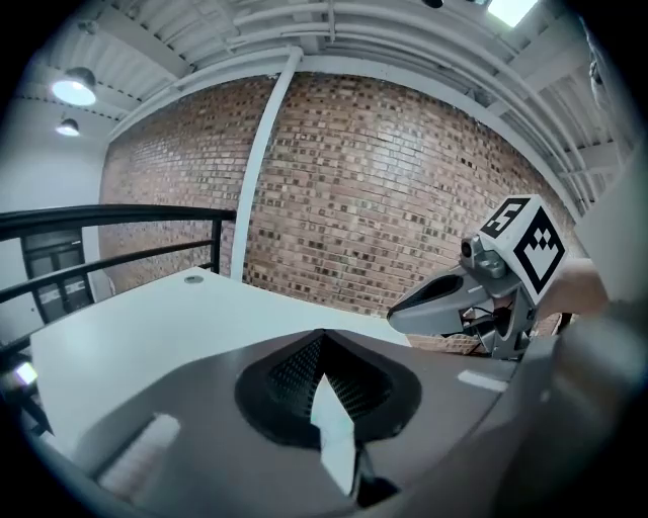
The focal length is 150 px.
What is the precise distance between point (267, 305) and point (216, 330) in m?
0.17

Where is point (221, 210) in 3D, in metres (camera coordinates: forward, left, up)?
(0.955, 0.748, 0.327)

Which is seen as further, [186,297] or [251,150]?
[251,150]

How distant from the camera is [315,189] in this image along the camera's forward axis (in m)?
1.04

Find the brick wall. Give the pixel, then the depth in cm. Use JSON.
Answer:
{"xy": [405, 182], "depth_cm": 96.6}

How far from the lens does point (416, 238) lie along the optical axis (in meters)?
1.03

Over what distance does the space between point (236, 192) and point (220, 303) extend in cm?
106.9

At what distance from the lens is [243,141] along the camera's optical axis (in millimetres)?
1005

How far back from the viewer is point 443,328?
0.12 metres

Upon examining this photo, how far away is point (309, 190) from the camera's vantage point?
3.428 ft

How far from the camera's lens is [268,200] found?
1.08 m

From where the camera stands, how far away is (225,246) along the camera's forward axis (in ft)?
3.90

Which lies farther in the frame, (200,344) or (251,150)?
(251,150)

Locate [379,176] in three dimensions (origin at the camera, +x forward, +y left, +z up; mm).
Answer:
(979, -383, 566)

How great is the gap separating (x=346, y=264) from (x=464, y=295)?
1.00 meters

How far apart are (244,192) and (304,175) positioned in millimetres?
437

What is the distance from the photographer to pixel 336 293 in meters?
1.17

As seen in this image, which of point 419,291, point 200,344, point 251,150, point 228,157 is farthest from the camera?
point 228,157
